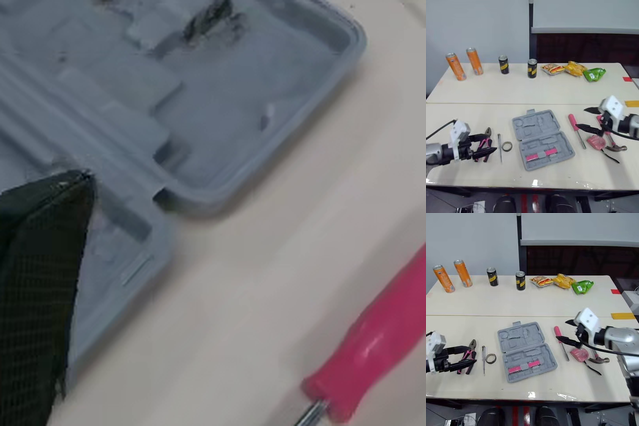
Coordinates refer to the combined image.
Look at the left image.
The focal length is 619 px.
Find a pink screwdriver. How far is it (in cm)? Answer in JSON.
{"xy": [395, 319], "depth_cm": 20.3}
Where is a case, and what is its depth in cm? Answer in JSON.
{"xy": [66, 35], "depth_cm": 25.7}
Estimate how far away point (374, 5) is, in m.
0.307
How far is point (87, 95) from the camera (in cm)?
23.3
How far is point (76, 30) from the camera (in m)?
0.259
